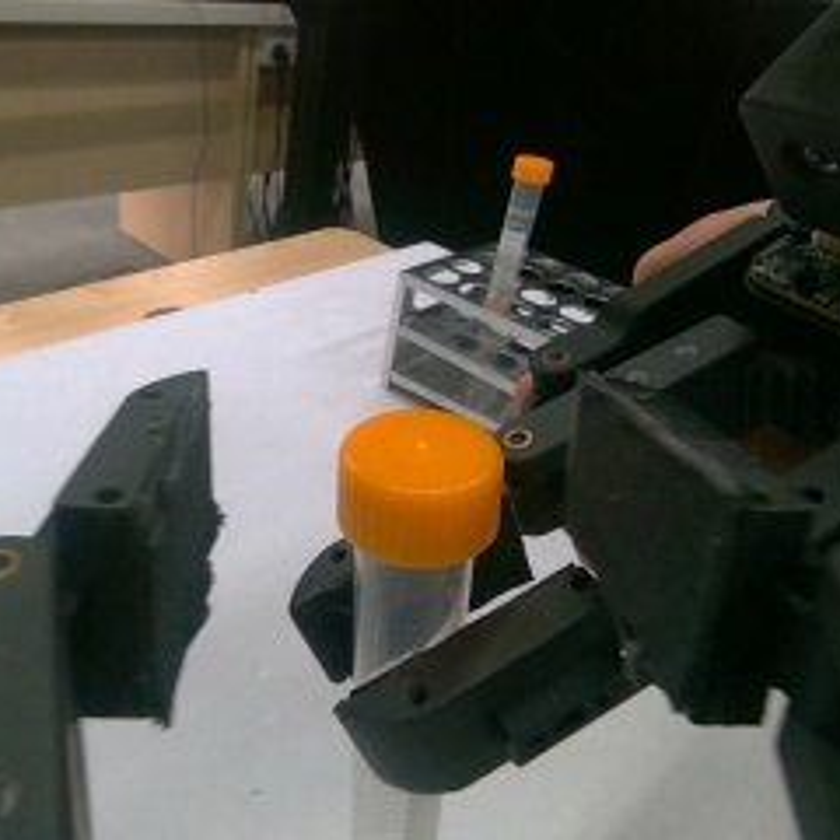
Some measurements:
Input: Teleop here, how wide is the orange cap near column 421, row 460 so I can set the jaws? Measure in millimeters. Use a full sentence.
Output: A grasp on the orange cap near column 421, row 460 requires a jaw opening of about 19 millimetres.
